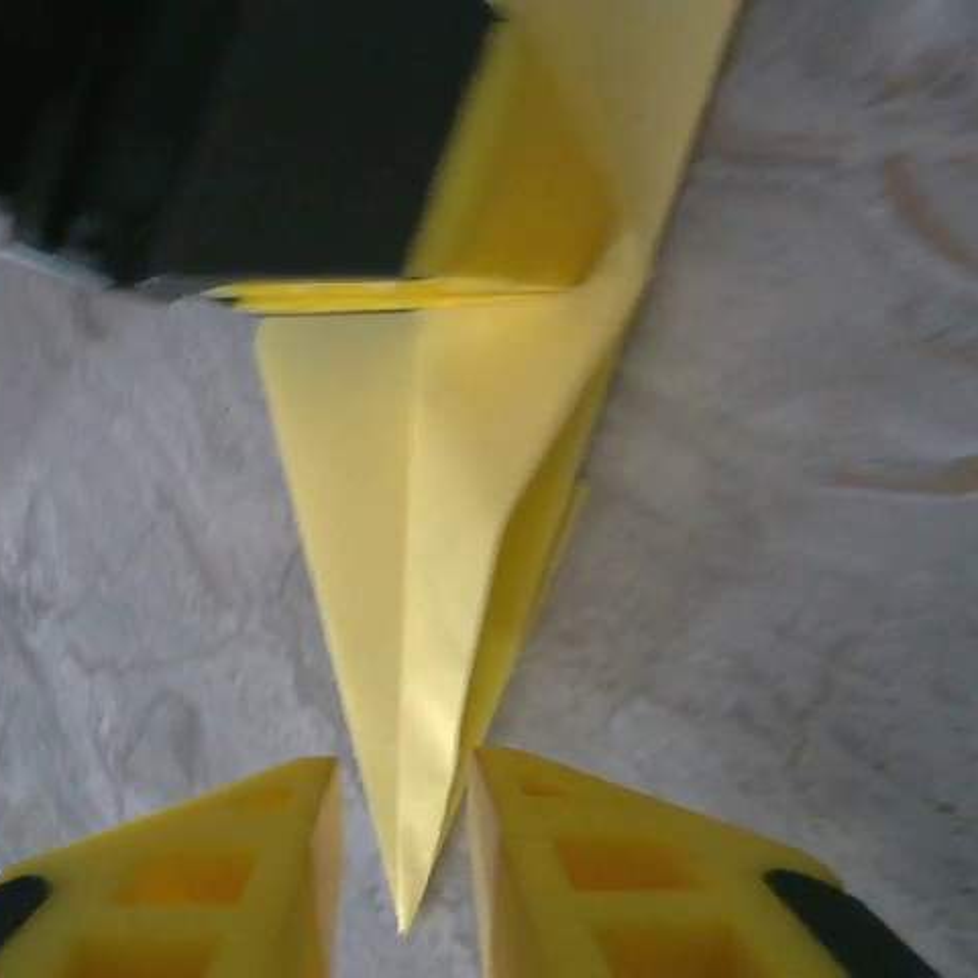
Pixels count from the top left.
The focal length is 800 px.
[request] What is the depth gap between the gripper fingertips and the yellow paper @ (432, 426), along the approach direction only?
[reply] Approx. 9 centimetres.
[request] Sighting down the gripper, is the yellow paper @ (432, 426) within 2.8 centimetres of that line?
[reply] Yes.
